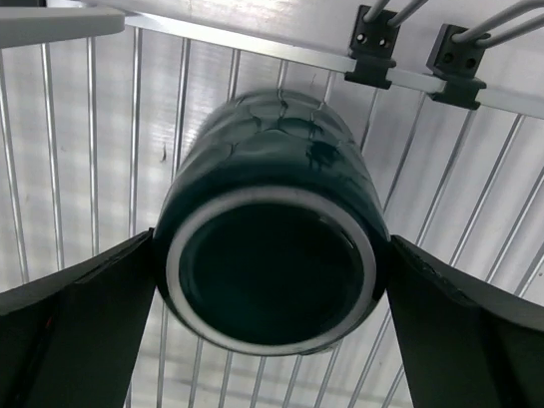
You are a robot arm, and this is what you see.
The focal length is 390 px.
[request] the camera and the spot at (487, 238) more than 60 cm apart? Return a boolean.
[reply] false
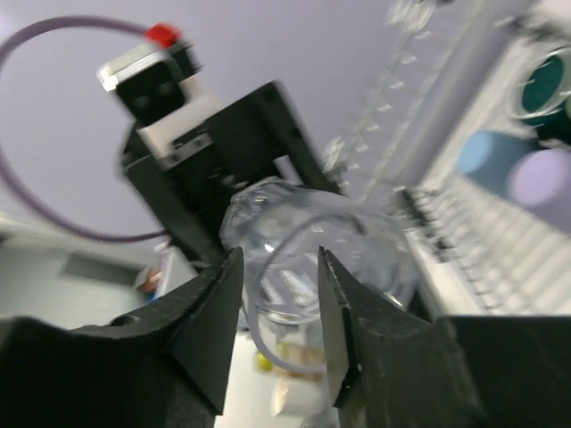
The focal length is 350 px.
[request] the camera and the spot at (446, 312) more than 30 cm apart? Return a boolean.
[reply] true
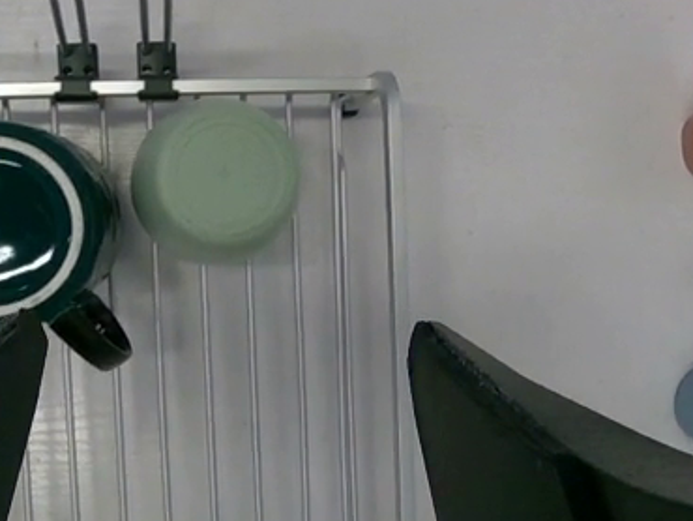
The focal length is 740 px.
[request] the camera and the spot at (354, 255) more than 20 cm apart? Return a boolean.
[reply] true
